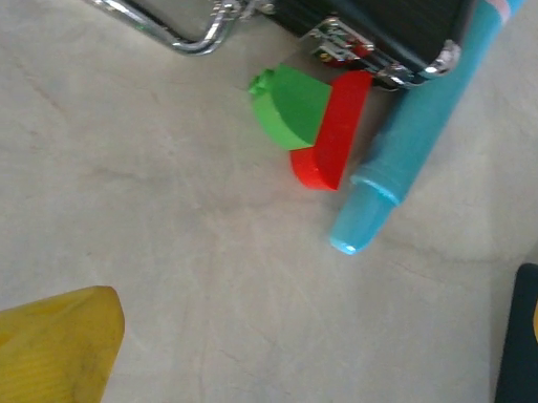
1. Compute the x-y correction (end-effector frame, no approach) needed to point the gripper at the green block at (289, 101).
left: 0.017 m / up: 0.009 m
2. how far do I still have to push forward to be even with the green block at (289, 101)
approx. 0.116 m
